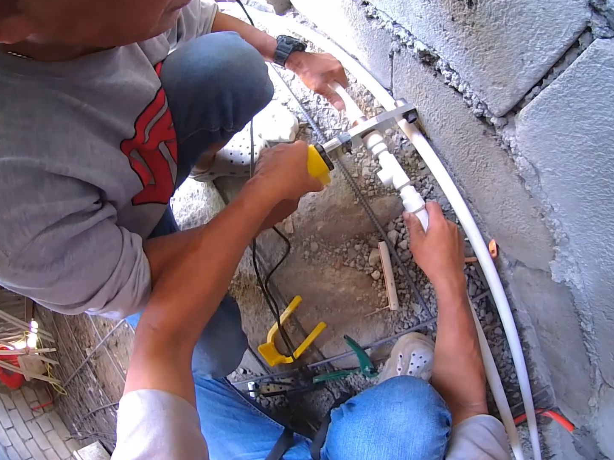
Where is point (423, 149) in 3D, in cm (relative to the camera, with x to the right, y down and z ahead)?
(21.1, -14.7, 42.5)

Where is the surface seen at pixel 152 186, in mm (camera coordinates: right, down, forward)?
(-222, -62, 323)

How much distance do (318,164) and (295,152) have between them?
0.053 meters

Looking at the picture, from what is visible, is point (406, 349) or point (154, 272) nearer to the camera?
point (154, 272)

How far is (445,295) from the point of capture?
0.328m

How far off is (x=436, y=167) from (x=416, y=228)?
13.2 centimetres

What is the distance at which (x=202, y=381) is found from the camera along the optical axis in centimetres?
41.7

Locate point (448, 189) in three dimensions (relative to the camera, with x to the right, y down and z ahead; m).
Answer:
(0.254, -0.074, 0.417)

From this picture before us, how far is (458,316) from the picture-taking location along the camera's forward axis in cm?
31.3

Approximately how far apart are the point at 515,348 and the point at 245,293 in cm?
66.3

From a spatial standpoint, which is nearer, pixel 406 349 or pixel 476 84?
pixel 476 84

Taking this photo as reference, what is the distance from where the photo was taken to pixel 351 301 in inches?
22.42

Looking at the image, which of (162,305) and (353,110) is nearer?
(162,305)

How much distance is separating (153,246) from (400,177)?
1.276ft

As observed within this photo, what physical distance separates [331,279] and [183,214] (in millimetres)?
466

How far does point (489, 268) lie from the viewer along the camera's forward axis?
392 mm

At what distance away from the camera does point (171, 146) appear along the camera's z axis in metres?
0.295

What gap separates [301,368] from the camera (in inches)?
22.60

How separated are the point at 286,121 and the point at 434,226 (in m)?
0.393

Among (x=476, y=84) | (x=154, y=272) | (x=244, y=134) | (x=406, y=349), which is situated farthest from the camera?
(x=244, y=134)

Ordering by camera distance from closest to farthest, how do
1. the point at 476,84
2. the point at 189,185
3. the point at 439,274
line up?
the point at 476,84
the point at 439,274
the point at 189,185

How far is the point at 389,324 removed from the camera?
1.834 feet

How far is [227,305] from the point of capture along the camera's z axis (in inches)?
15.19
